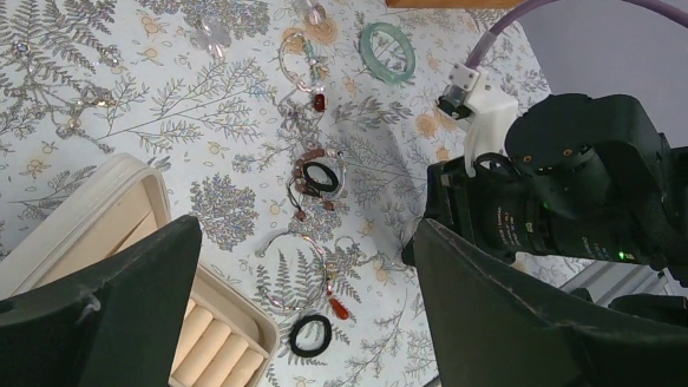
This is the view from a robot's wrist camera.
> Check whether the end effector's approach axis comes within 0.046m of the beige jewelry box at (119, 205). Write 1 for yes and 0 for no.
0
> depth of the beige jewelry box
Approximately 0.233m.
